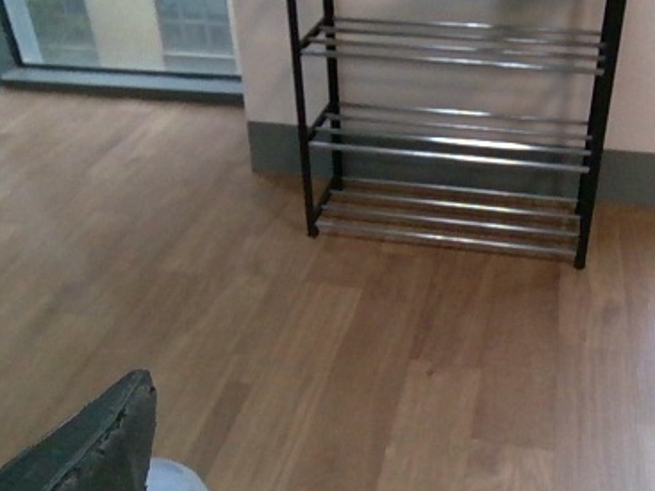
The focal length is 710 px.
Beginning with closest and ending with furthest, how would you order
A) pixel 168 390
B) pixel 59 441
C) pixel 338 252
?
pixel 59 441
pixel 168 390
pixel 338 252

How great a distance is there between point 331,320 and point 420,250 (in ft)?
0.71

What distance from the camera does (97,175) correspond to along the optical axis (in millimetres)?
1367

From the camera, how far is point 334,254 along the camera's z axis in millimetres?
1108

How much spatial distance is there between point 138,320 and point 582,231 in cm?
65.7

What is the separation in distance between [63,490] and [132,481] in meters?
0.02

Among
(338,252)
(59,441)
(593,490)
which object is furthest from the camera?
(338,252)

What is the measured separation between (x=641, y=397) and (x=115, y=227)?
84.6 cm

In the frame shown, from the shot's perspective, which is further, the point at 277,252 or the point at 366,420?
the point at 277,252

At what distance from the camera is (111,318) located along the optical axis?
3.299 feet

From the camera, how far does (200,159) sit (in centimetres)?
140.9

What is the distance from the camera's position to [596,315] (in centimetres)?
94.6

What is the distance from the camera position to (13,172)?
1.40 metres

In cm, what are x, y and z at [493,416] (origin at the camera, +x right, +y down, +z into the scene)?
(19.1, 19.7, 80.5)

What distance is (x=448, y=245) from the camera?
3.653 feet

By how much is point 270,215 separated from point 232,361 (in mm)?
361

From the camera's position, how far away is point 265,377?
2.914ft

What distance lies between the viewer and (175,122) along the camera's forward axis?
5.146ft

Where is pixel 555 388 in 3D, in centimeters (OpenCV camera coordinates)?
(27.5, 17.2, 83.4)

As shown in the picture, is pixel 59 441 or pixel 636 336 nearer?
pixel 59 441

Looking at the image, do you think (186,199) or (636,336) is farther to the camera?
(186,199)

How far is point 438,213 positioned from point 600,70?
0.37m

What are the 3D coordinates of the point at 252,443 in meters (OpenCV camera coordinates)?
(-0.082, 0.220, 0.804)
